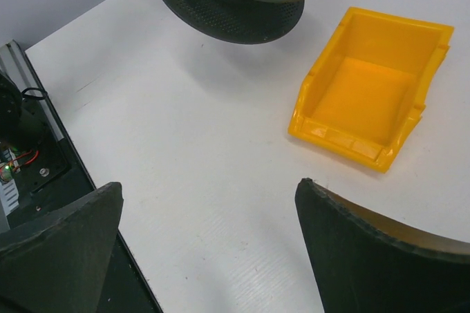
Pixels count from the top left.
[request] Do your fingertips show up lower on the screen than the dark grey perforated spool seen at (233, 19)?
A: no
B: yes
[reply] B: yes
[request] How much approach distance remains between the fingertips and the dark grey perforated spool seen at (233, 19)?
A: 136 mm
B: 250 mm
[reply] B: 250 mm
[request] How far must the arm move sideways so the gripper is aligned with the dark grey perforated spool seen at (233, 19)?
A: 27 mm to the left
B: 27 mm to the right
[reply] B: 27 mm to the right
